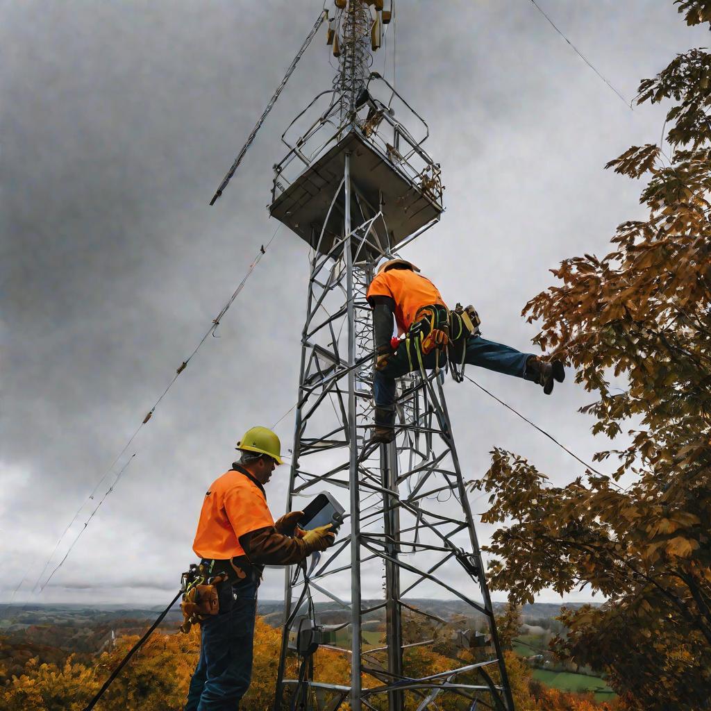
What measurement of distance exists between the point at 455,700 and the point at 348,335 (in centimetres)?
759

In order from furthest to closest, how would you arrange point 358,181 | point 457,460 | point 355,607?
point 358,181 > point 457,460 > point 355,607

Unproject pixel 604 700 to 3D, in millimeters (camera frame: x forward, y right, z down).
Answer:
(8961, 4477, 6213)

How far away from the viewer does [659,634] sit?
6207 millimetres

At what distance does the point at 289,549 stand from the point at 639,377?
352 cm

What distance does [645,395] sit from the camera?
16.5 feet

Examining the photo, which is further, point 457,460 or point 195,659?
point 195,659

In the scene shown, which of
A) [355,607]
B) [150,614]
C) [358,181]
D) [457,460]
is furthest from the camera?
[150,614]

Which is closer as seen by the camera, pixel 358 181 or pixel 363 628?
pixel 363 628

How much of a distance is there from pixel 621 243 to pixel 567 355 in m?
1.27

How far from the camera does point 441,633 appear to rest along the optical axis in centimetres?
619

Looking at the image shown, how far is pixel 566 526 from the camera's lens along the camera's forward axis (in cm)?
621

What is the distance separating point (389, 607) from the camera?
20.1 ft

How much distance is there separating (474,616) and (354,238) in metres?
5.62

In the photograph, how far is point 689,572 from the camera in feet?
16.3

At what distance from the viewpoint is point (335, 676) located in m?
8.95

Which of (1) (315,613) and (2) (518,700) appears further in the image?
(2) (518,700)

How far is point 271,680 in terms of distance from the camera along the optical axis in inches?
363

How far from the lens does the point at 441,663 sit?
364 inches

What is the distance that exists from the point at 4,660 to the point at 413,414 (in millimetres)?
7582

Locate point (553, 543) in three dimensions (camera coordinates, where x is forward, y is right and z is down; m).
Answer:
(6.55, 2.61, 2.47)

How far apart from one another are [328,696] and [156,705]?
455cm

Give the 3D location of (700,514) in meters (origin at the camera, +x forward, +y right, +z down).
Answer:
(4.53, 3.14, 1.45)
